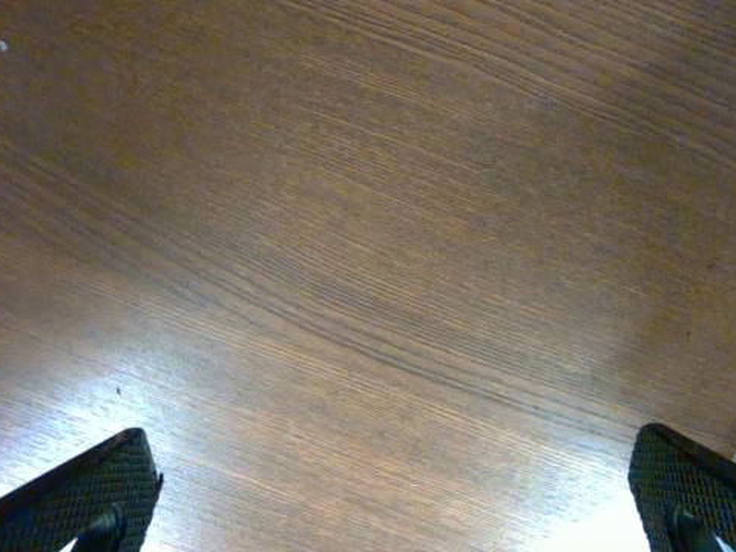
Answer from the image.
Is the spot at pixel (542, 404) nearer to the point the photo was taken from than the spot at pixel (586, 62)? Return a boolean.
false
Work out how far the spot at pixel (336, 459) is from the camera's viewpoint. (Unit: inches)
12.0
depth from camera for the spot at pixel (319, 59)
(Unit: inches)
10.0
How much distance lies between the spot at pixel (670, 266) and the spot at pixel (652, 305), point to point (inches)?
0.9
Along the viewing direction, how far away is the spot at pixel (670, 266) (inches)?
9.9
